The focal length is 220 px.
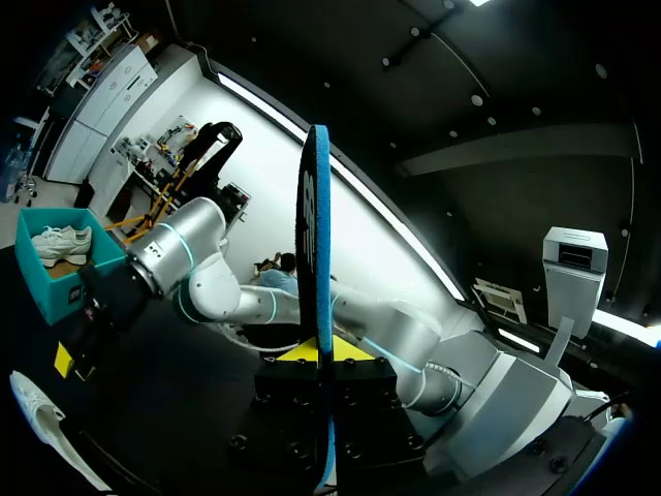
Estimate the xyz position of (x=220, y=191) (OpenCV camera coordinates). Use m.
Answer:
(-1.322, -0.750, 2.360)

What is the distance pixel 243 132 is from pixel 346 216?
2.040 meters

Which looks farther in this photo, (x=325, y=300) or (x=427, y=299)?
(x=427, y=299)

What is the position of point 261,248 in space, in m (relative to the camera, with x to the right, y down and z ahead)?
(-0.934, -0.065, 2.947)

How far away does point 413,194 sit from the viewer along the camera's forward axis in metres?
3.178

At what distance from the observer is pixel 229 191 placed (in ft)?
8.181

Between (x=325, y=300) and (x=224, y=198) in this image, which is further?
(x=224, y=198)

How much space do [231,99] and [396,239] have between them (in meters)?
3.597

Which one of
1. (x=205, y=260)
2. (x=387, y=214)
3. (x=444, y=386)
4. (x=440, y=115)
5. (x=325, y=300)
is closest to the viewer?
(x=325, y=300)

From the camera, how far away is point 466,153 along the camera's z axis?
167.4cm

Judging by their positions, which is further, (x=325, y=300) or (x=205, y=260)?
(x=205, y=260)

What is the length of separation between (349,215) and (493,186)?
2148mm

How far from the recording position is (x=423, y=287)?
13.085ft

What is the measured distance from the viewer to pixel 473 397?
0.301 m

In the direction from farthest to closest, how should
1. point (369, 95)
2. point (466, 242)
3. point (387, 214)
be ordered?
point (466, 242)
point (387, 214)
point (369, 95)

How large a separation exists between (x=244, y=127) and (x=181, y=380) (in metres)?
3.252

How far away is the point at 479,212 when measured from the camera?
264.2 cm

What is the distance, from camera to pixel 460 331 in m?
4.149

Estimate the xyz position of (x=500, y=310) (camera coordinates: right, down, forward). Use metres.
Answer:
(3.185, 1.064, 3.033)

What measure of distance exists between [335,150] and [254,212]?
1391 millimetres

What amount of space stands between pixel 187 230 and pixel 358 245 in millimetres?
3210

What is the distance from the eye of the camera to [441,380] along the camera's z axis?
0.346 meters

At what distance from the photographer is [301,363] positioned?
0.083m
